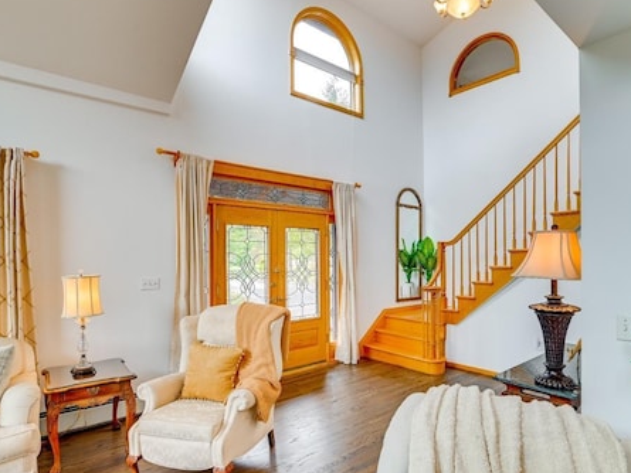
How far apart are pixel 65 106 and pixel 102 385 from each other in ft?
7.33

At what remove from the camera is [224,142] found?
169 inches

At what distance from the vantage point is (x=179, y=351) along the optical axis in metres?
3.71

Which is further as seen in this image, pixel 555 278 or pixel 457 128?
pixel 457 128

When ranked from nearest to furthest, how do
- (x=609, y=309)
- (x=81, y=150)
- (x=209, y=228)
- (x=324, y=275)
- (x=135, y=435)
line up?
(x=609, y=309) < (x=135, y=435) < (x=81, y=150) < (x=209, y=228) < (x=324, y=275)

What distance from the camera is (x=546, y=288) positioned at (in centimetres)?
393

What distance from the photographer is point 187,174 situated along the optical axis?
391 cm

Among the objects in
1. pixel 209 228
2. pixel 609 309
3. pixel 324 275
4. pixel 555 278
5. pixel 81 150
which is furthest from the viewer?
pixel 324 275

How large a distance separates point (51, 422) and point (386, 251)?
4.25m

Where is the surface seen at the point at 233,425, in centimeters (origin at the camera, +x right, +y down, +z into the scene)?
(-48, 114, 233)

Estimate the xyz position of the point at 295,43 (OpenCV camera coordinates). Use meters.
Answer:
(-0.21, -2.42, 5.11)

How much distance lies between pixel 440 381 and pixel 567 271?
8.85ft

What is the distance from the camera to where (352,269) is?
513cm

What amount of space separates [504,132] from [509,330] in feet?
9.06

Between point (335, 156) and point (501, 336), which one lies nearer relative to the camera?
point (501, 336)

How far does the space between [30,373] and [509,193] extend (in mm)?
5286

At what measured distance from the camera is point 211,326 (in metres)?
2.95

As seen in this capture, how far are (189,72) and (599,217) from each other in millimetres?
3846

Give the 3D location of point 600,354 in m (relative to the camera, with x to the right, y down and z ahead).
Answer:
(1.31, 0.54, 1.63)

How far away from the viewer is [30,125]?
3303mm

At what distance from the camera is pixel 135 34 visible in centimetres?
332

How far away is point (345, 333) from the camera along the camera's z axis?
506 centimetres
